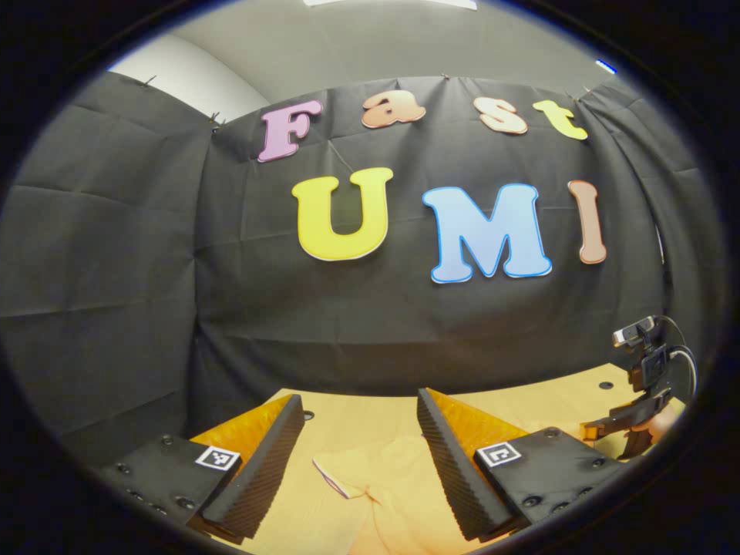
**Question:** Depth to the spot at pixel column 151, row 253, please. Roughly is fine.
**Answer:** 77 centimeters.

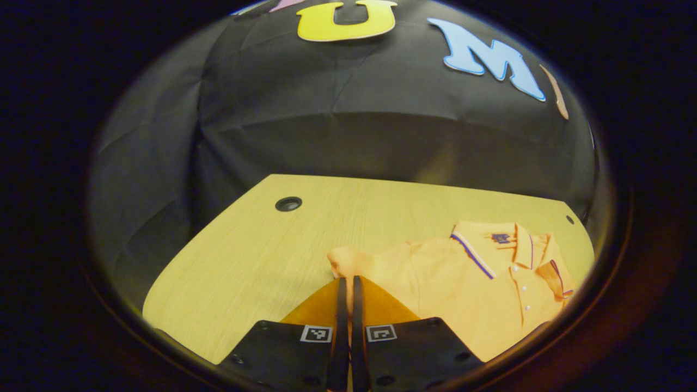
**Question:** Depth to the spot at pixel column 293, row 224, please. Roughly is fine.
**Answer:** 28 centimeters.

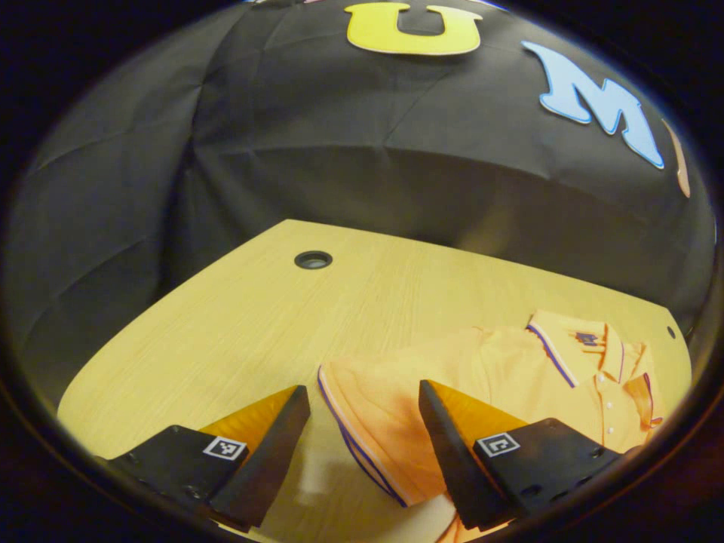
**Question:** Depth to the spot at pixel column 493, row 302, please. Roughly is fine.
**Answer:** 28 centimeters.

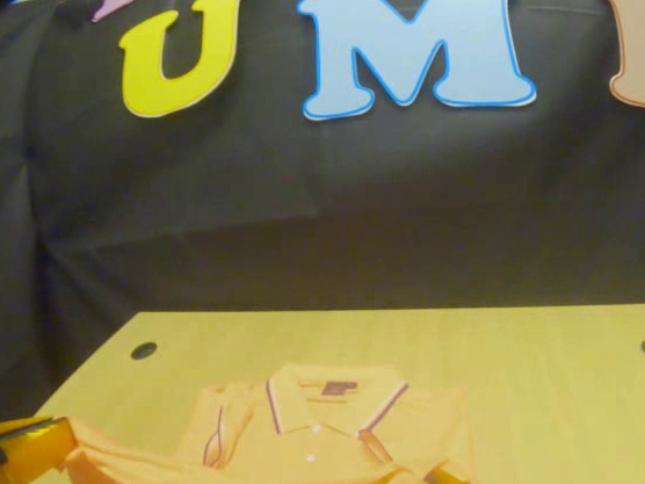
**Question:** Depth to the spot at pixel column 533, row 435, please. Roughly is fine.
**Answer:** 27 centimeters.

